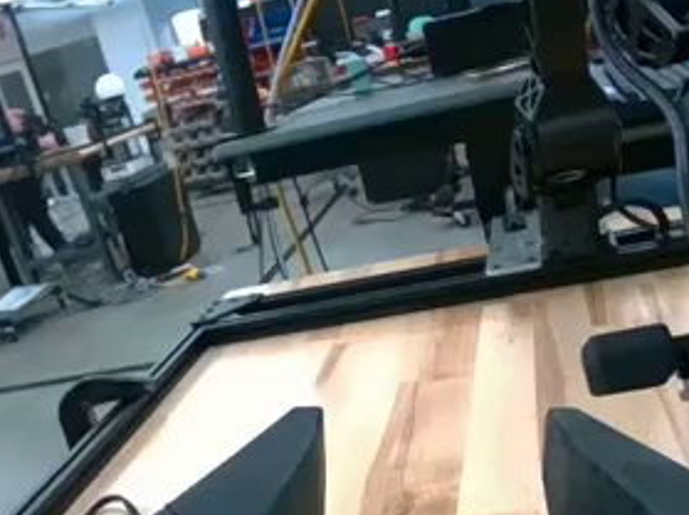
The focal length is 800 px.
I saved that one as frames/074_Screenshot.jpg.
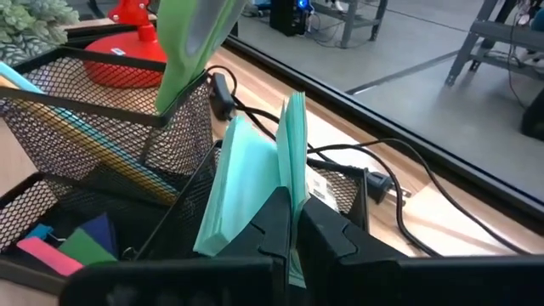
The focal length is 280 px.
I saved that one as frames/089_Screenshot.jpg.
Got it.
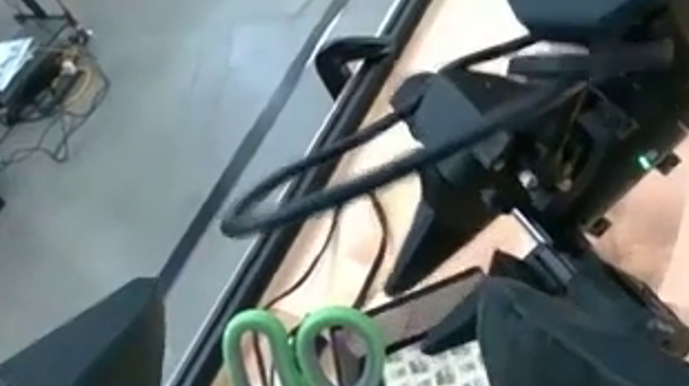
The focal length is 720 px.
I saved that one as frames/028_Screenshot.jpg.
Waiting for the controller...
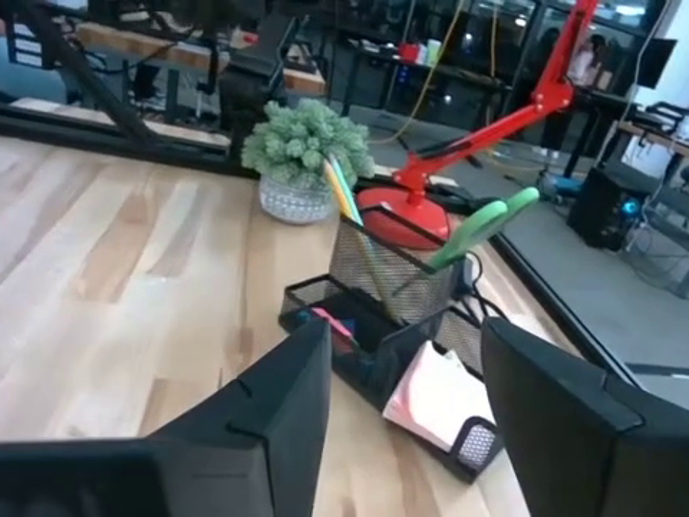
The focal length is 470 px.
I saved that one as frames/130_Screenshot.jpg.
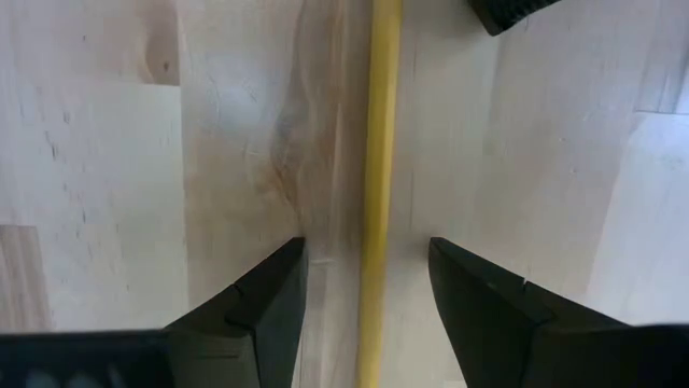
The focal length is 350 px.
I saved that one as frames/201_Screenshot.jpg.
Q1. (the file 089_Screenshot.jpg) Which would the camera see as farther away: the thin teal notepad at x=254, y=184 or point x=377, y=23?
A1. Point x=377, y=23

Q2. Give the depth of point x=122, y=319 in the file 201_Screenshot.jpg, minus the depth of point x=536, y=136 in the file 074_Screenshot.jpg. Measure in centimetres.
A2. -53.3 cm

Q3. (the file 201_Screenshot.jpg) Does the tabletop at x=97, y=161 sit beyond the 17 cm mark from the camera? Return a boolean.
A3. False

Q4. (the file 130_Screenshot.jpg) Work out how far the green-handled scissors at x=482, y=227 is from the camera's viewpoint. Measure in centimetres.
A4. ~31.9 cm

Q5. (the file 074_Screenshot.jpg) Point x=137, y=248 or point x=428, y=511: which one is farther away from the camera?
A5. Point x=137, y=248

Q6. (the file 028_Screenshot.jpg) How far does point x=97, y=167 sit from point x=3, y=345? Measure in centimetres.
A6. ~67.7 cm

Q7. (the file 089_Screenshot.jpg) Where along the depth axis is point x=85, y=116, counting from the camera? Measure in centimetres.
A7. ~14.2 cm

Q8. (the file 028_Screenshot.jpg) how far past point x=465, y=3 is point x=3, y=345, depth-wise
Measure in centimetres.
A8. ~127.8 cm

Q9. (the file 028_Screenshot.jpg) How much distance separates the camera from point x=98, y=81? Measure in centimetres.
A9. ~278.9 cm

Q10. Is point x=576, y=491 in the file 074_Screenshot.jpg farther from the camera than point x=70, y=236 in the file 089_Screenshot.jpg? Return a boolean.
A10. False

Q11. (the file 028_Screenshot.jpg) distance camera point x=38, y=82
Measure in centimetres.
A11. ~283.8 cm

